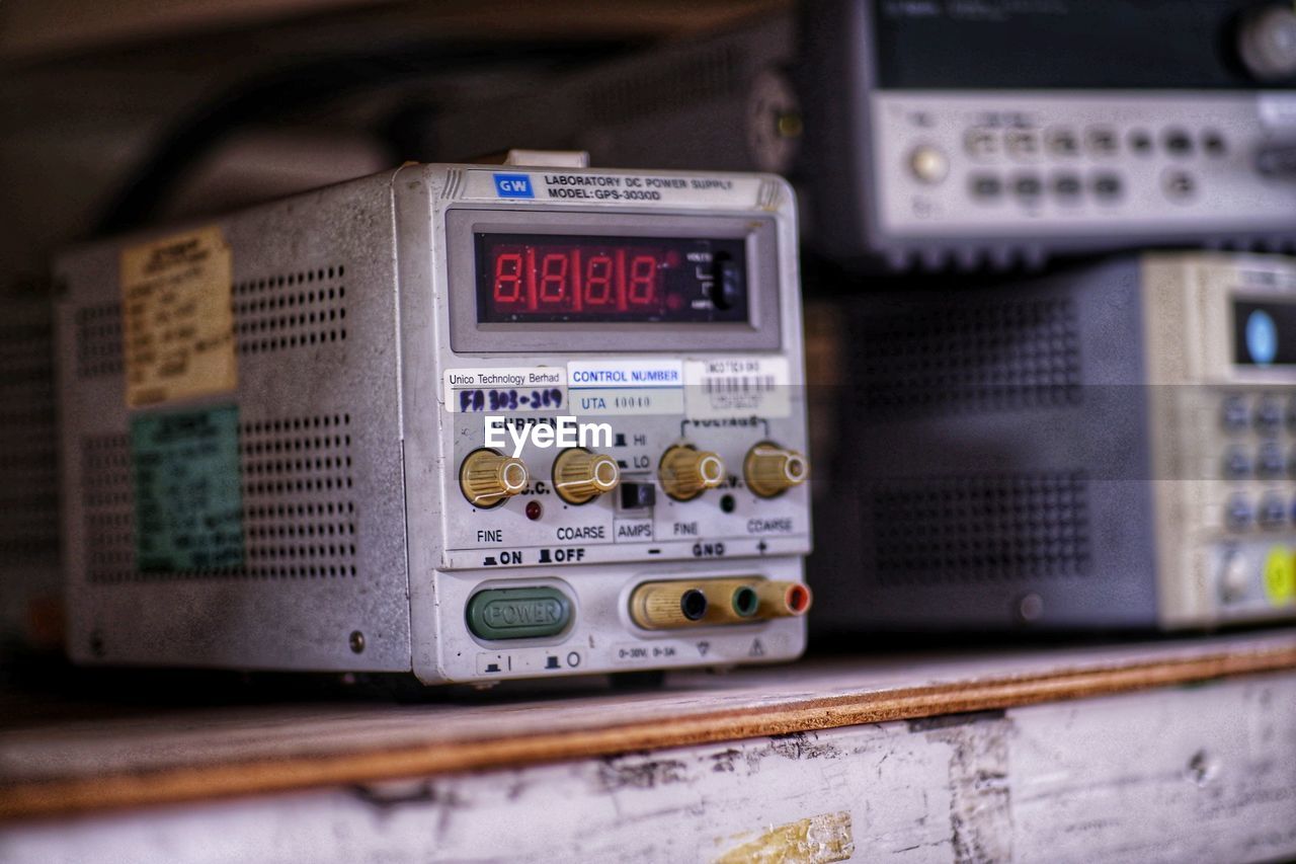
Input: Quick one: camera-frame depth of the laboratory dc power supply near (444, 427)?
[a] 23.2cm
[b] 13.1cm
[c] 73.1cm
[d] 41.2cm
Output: c
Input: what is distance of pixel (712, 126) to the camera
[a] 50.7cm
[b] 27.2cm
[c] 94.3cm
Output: c
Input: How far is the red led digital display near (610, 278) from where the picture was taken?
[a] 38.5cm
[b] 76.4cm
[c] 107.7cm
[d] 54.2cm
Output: b
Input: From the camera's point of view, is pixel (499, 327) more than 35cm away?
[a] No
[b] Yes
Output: b
